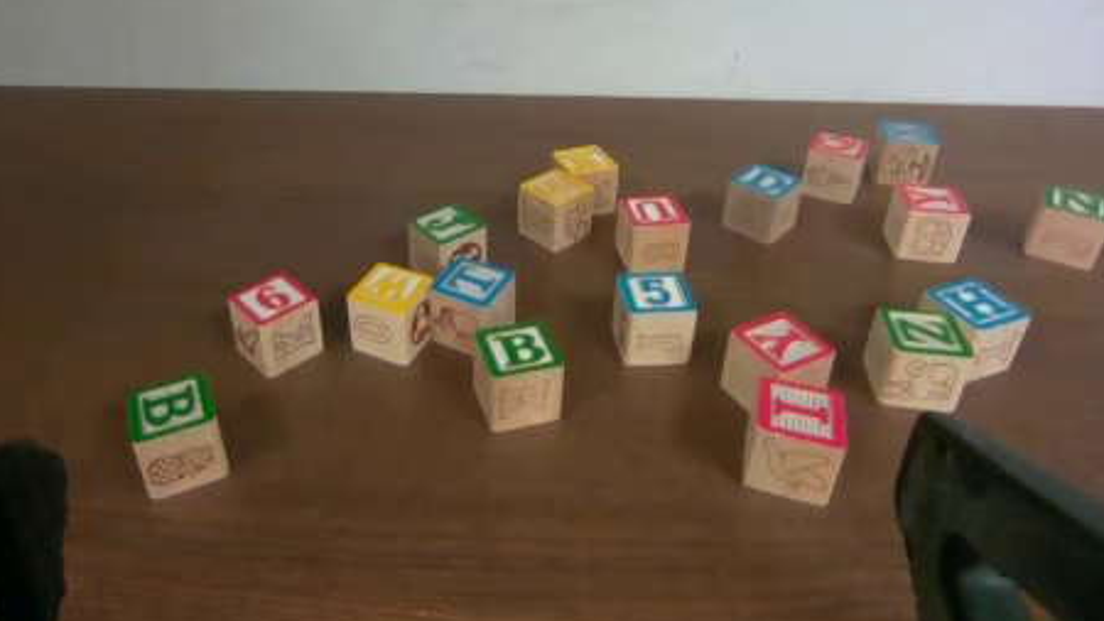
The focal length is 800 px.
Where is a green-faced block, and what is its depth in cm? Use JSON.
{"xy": [170, 406], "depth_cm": 29.9}
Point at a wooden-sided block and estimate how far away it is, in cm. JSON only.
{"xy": [796, 435], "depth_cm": 28.1}
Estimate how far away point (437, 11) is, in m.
0.597
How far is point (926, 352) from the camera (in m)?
0.317
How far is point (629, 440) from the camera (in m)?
0.320
